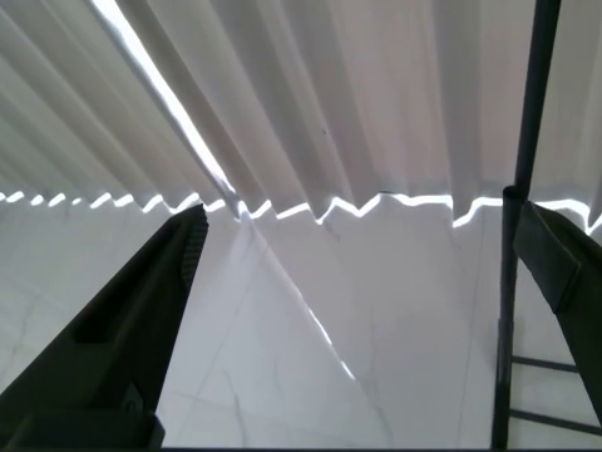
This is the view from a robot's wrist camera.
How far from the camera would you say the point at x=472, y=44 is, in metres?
1.010 metres
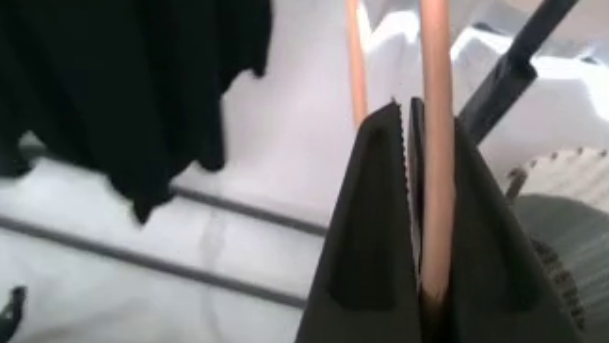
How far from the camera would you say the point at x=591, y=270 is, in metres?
1.045 metres
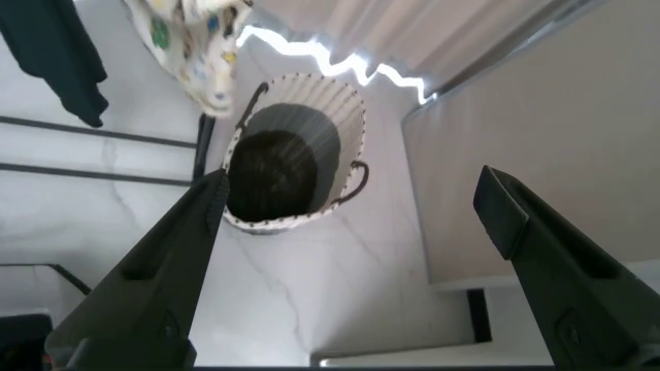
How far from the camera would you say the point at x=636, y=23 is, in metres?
0.944 metres
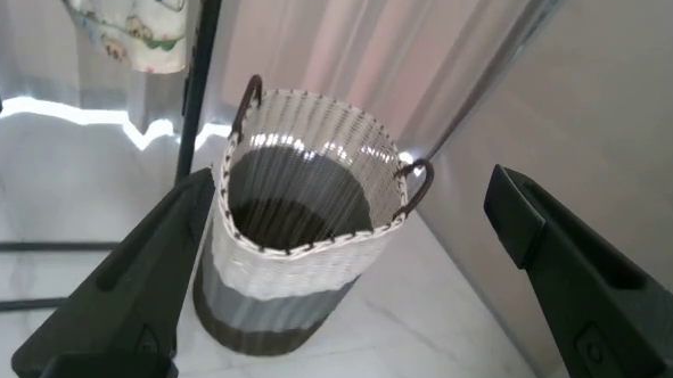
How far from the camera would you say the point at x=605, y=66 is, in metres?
1.050 metres
